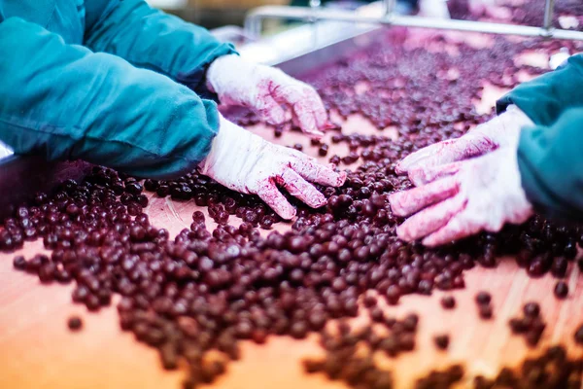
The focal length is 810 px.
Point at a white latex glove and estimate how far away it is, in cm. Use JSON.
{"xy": [464, 200], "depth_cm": 104.6}
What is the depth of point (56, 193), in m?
1.243
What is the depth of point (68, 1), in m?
1.259
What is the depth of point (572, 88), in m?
1.182
